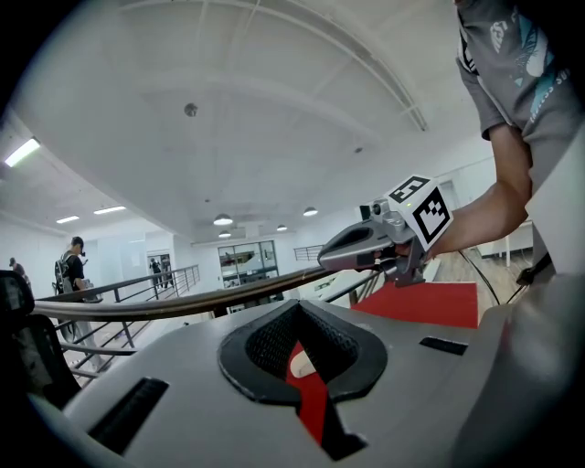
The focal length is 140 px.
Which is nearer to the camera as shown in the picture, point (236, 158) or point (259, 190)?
point (236, 158)

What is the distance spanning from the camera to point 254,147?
3.042 m

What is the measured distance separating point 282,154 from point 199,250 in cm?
676.9

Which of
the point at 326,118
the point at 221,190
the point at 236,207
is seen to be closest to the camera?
the point at 326,118

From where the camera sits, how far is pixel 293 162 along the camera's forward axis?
3902 mm

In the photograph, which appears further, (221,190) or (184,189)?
(221,190)

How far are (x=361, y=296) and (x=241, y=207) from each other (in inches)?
212.32

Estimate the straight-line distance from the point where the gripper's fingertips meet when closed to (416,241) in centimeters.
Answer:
15.9

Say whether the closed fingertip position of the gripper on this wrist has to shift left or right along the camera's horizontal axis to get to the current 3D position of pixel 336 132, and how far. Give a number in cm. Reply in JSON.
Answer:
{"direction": "right", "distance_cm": 98.5}

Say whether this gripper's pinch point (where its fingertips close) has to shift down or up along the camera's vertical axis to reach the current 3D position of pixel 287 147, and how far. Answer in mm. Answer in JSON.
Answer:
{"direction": "up", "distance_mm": 2253}

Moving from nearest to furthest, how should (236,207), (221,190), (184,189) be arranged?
(184,189) < (221,190) < (236,207)

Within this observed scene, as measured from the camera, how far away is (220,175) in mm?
3540

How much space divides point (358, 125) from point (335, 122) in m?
0.678

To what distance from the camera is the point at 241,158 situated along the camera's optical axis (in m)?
3.245

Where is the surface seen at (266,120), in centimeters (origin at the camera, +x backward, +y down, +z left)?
(-239.9, -230.9, 63.4)

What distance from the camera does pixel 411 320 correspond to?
46.7 centimetres

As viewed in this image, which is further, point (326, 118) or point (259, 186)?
point (259, 186)

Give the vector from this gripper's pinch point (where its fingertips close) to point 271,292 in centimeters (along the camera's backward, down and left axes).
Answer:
(-58.5, 27.1, 14.1)

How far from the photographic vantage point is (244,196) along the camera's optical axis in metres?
4.896

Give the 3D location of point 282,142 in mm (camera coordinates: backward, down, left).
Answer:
(-3123, -2233, 352)

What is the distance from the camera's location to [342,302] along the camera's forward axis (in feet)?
10.377

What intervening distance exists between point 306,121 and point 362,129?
1.500m

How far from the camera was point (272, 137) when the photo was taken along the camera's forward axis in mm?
2907

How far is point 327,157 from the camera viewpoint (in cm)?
388.8

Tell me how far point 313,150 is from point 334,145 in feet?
1.967

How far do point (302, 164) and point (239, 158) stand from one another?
73.49 inches

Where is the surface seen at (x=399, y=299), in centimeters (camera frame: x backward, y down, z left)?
(-68.6, 42.0, -63.1)
